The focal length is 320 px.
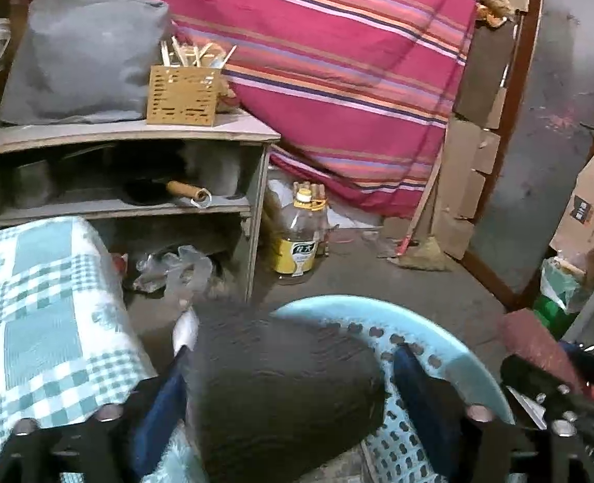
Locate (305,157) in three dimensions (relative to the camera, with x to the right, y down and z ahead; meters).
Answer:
(0.034, -0.321, 1.192)

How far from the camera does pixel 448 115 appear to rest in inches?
53.04

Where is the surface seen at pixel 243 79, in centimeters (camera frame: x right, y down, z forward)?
(-16.6, -51.7, 91.6)

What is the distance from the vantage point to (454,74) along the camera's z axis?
1.210 m

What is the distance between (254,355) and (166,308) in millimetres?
902

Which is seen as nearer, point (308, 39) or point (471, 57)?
point (308, 39)

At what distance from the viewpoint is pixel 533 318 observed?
0.176 m

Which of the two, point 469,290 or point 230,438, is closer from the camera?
point 230,438

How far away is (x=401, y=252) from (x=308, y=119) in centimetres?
74.9

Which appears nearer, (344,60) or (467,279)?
(344,60)

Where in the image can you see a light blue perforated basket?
(418,462)

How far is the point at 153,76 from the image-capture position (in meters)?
0.566

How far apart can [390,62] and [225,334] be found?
126.9 centimetres

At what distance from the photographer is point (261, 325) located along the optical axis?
112mm

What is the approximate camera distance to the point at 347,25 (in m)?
0.936

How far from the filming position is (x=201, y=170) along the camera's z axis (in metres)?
0.814

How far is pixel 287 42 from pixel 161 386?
42.05 inches

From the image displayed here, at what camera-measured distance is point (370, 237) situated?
1.615 m
